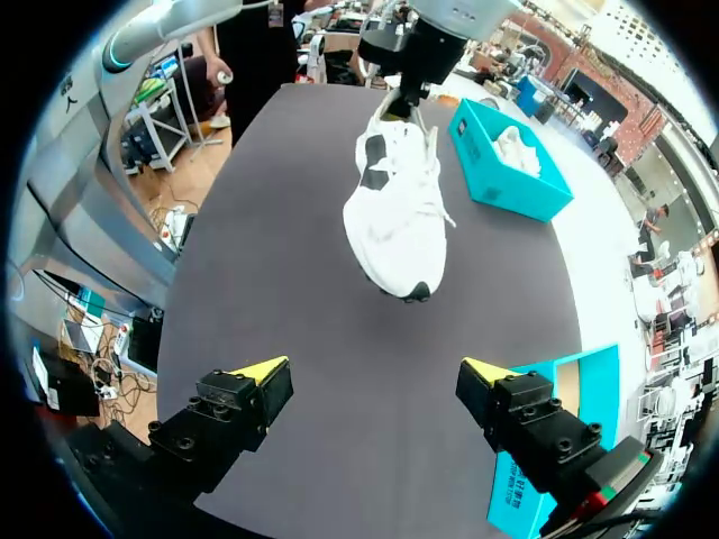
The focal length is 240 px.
Along the camera's viewing axis, the shoe at (398,219) is 9 in out.
Measured from the camera, pixel (469,459) is 12 in away.
Looking through the camera, pixel (235,217) is about 16 in away.
As for pixel (388,273) and pixel (188,337), the farther away is pixel (188,337).
Between pixel (376,310) and pixel (404,175), the lens is nearest to pixel (404,175).
Relative to the camera, pixel (374,472) sits at a depth of 11 in.
